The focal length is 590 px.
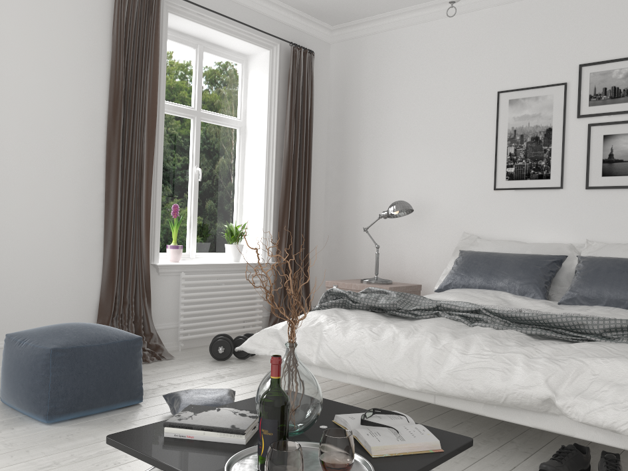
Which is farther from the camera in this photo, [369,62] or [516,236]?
[369,62]

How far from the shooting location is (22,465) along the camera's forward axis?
230 cm

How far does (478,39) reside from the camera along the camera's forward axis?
16.3ft

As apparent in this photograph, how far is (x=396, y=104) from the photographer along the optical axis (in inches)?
216

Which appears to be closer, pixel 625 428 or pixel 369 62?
pixel 625 428

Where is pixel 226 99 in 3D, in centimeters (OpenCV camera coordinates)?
(-81, -125, 543)

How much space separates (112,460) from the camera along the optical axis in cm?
239

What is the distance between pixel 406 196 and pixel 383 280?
89 centimetres

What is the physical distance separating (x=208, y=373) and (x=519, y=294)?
7.08 feet

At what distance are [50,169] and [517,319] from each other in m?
2.99

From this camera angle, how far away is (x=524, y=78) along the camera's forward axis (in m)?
4.71

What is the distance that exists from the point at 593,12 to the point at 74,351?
4.21 meters

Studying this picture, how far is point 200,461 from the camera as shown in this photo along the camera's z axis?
1605mm

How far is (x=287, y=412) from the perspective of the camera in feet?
5.08

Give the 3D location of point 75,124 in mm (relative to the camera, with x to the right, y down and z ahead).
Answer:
(-1599, -744, 3957)

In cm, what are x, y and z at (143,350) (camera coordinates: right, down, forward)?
(-121, 81, 417)

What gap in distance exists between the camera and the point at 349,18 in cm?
564

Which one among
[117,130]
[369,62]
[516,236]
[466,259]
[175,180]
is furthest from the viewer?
[369,62]

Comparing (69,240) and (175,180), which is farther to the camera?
(175,180)

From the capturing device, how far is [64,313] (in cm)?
394

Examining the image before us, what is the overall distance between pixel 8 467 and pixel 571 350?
2.27m

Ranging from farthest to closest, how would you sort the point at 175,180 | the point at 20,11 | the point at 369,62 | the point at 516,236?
the point at 369,62 > the point at 175,180 > the point at 516,236 > the point at 20,11

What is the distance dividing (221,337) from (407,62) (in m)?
3.00
